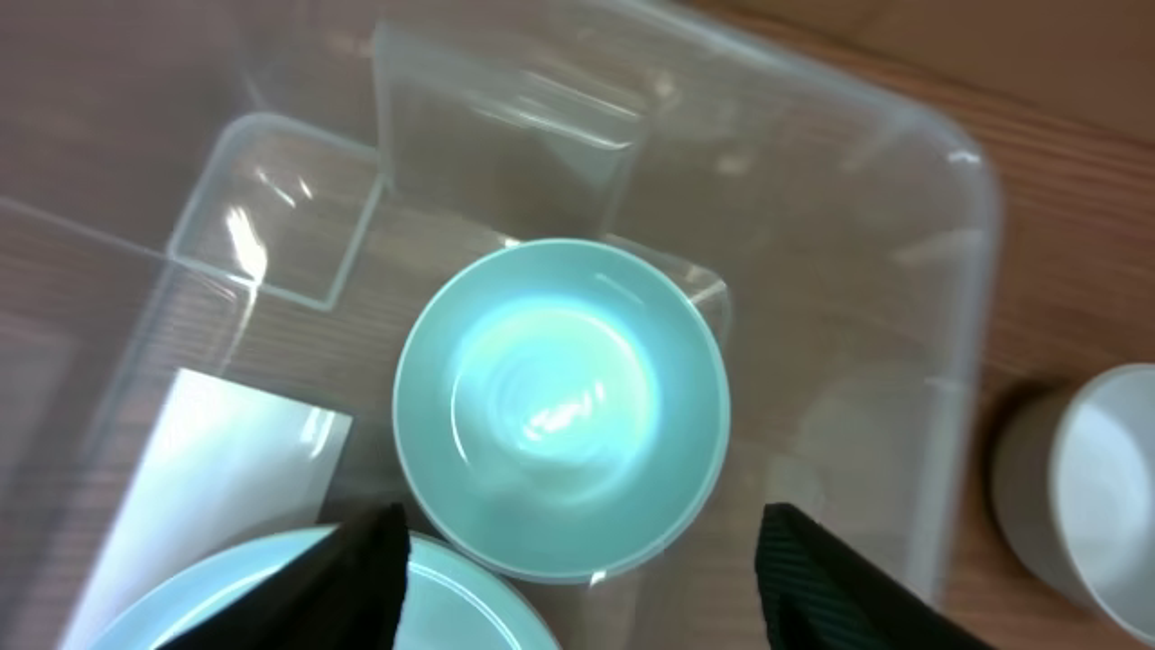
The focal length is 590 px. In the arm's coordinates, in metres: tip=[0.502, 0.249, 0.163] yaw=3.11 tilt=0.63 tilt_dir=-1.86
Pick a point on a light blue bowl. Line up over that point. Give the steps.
Light blue bowl: at (563, 394)
Spot straight below the gripper: (507, 471)
Gap right in the image: about 0.023 m
Gap up in the image: about 0.032 m
Image right, in the arm's axes = (cos(yaw), sin(yaw)) = (cos(3.11), sin(3.11)) = (-1.000, 0.032)
Image up, in the arm's axes = (-sin(yaw), cos(yaw)) = (-0.032, -1.000)
Move = gap right * image right + gap up * image up = 0.023 * (-1.000, 0.032) + 0.032 * (-0.032, -1.000) = (-0.024, -0.031) m
Target = tip + move = (0.502, 0.249) + (-0.024, -0.031) = (0.478, 0.218) m
Length of the move = sqrt((-0.024)^2 + (-0.031)^2) = 0.039 m
Already lined up (within 0.02 m)? 0.039 >= 0.02, so no
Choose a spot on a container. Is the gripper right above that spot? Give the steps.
Container: at (278, 156)
Spot straight below the gripper: (507, 471)
Gap right in the image: about -0.105 m
Gap up in the image: about 0.138 m
Image right, in the arm's axes = (cos(yaw), sin(yaw)) = (cos(3.11), sin(3.11)) = (-1.000, 0.032)
Image up, in the arm's axes = (-sin(yaw), cos(yaw)) = (-0.032, -1.000)
Move = gap right * image right + gap up * image up = -0.105 * (-1.000, 0.032) + 0.138 * (-0.032, -1.000) = (0.101, -0.141) m
Target = tip + move = (0.502, 0.249) + (0.101, -0.141) = (0.603, 0.108) m
Length of the move = sqrt(0.101^2 + (-0.141)^2) = 0.173 m
Lined up (within 0.02 m)? 0.173 >= 0.02, so no
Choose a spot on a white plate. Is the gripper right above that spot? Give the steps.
White plate: at (462, 612)
Spot straight below the gripper: (507, 471)
Gap right in the image: about -0.015 m
Gap up in the image: about -0.052 m
Image right, in the arm's axes = (cos(yaw), sin(yaw)) = (cos(3.11), sin(3.11)) = (-1.000, 0.032)
Image up, in the arm's axes = (-sin(yaw), cos(yaw)) = (-0.032, -1.000)
Move = gap right * image right + gap up * image up = -0.015 * (-1.000, 0.032) + (-0.052) * (-0.032, -1.000) = (0.017, 0.052) m
Target = tip + move = (0.502, 0.249) + (0.017, 0.052) = (0.519, 0.301) m
Length of the move = sqrt(0.017^2 + 0.052^2) = 0.055 m
Lined up (within 0.02 m)? 0.055 >= 0.02, so no
